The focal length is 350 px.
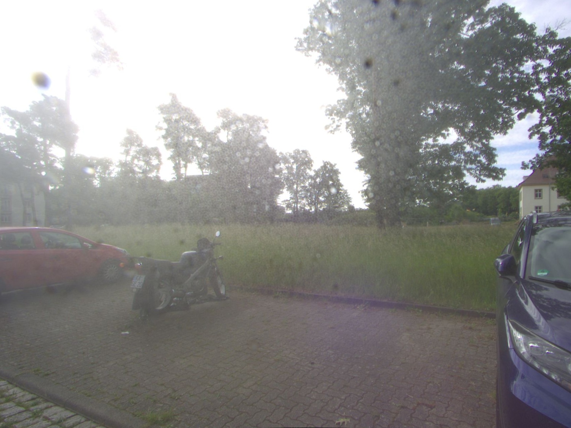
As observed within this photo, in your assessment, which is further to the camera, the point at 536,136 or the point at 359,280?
the point at 536,136

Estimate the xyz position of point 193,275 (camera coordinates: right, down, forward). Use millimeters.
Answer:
(-1616, 1037, 6258)

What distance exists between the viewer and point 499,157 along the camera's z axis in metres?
24.5

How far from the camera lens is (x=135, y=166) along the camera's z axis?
78.2 m

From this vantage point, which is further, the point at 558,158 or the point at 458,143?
the point at 558,158

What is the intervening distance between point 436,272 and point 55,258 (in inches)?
319

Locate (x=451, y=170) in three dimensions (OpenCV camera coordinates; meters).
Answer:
(14.13, -3.54, 29.07)

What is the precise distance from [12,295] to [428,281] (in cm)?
879

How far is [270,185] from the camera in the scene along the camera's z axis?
56.7 m

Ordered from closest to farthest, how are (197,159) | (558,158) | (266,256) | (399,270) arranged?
(399,270) < (266,256) < (558,158) < (197,159)

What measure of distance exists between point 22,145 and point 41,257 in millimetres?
84093

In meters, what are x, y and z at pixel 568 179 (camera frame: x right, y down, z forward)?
(30.62, -3.60, 36.24)

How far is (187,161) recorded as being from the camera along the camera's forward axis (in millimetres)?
53936

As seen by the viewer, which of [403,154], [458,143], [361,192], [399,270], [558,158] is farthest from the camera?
[558,158]

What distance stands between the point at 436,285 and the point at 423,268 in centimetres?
63

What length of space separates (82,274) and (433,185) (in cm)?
2509

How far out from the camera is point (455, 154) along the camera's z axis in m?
25.7

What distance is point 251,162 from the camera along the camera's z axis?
192ft

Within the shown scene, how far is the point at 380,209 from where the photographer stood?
2142cm

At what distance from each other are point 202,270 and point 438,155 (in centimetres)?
2618

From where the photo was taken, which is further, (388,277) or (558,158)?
(558,158)

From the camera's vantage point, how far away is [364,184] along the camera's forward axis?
2955 centimetres

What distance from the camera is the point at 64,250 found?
27.0ft
